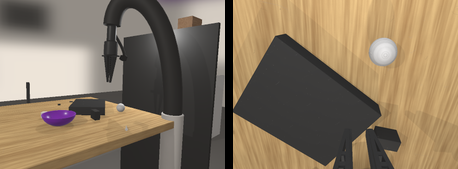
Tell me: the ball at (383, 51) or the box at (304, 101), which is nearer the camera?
The ball

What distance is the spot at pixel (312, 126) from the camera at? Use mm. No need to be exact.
256mm

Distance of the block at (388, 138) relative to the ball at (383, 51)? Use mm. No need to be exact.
155mm

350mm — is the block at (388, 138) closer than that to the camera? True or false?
True

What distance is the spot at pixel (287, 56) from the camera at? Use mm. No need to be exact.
210mm

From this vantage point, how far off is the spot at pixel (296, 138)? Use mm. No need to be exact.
268mm

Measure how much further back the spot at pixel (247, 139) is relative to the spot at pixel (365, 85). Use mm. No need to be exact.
63mm

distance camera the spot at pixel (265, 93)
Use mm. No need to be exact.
235mm

